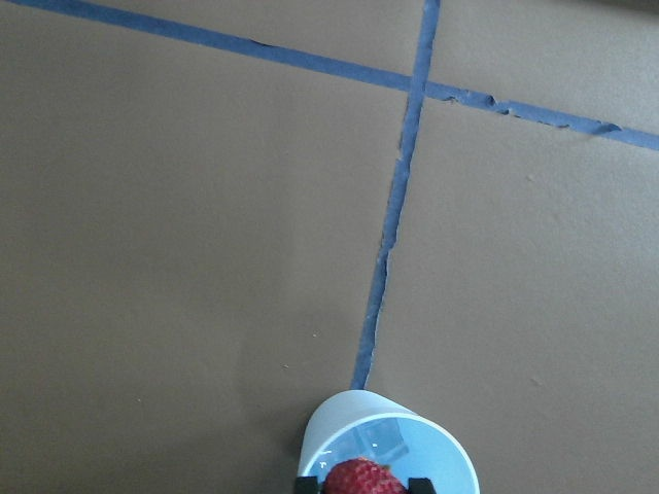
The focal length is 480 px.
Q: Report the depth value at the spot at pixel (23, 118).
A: 10.4 inches
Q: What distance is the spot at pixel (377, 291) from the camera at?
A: 11.1 inches
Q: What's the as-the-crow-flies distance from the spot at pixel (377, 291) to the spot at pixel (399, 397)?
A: 2.5 inches
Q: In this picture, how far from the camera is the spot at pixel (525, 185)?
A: 11.6 inches
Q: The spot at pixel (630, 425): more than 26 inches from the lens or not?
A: nope
